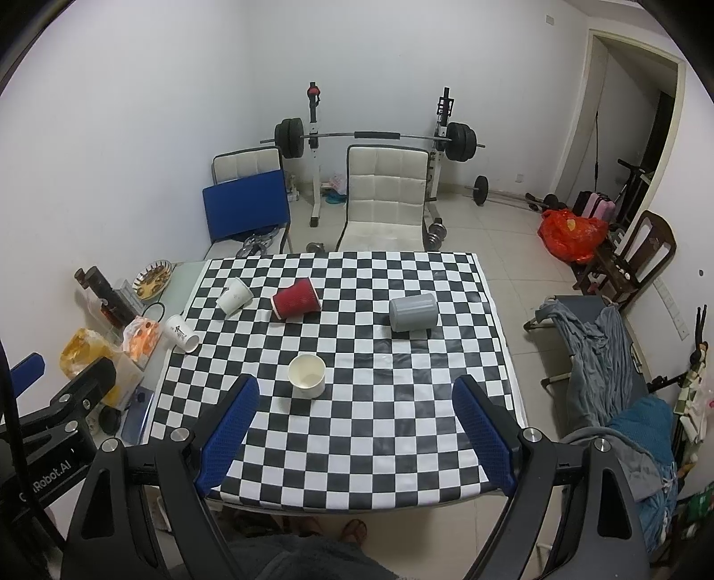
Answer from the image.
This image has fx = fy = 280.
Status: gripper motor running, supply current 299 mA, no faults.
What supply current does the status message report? The reported supply current is 299 mA.
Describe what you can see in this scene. A table with a black and white checkered cover holds several cups, some of them tipped over, with dark and blue robot gripper parts in the foreground. Behind the table are white padded chairs and a weight rack against a white wall. Assorted items such as a wooden chair, a red plastic bag and some clothing are on the right side of the room.
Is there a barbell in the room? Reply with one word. Yes
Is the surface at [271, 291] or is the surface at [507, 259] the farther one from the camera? surface at [507, 259]
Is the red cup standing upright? No, the red cup is lying on its side.
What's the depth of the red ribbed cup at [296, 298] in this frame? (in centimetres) 65.8
